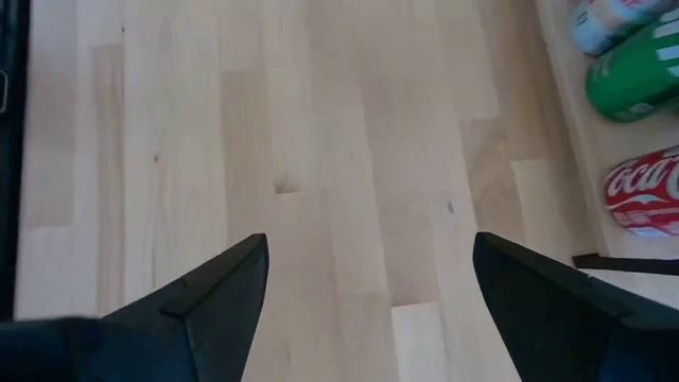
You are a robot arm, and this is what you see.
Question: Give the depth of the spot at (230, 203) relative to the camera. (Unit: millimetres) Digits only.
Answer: 326

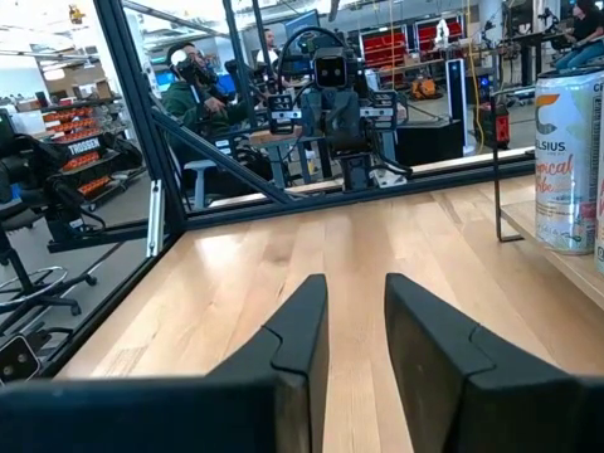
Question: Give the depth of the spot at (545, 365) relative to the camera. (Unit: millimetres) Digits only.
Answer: 60

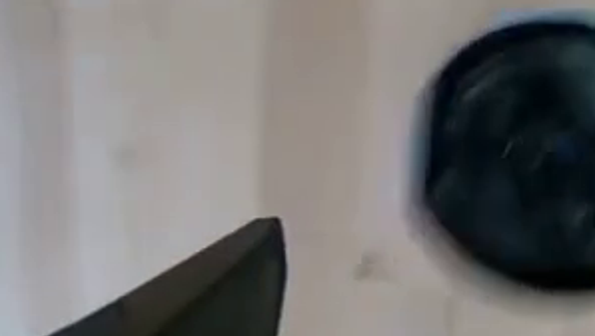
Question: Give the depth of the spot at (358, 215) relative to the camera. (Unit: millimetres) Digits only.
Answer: 292

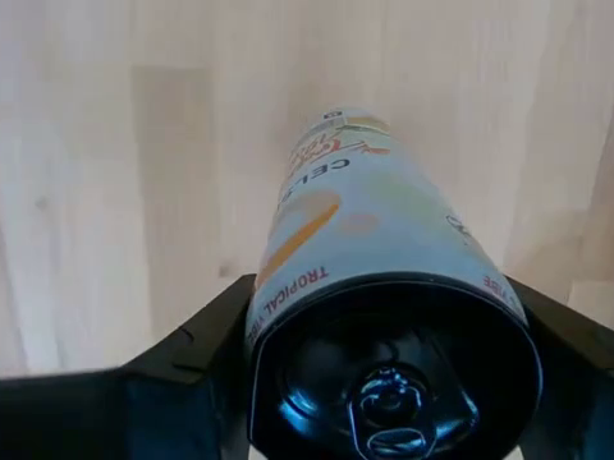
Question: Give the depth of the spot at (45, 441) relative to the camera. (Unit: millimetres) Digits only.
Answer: 39

